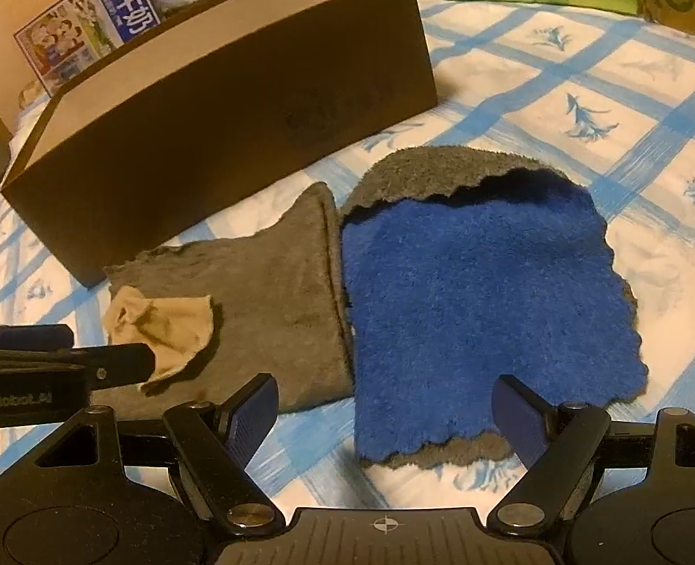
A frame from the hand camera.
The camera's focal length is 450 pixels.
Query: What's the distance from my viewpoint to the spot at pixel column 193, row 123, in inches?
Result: about 11.7 inches
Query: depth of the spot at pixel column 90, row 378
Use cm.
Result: about 15.9 centimetres
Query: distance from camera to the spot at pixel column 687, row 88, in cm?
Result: about 27.8 centimetres
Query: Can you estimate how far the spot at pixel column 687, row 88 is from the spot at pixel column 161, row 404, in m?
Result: about 0.449 metres
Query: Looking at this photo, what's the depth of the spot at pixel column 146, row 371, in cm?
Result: about 20.1 centimetres
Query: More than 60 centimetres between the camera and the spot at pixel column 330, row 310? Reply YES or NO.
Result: NO
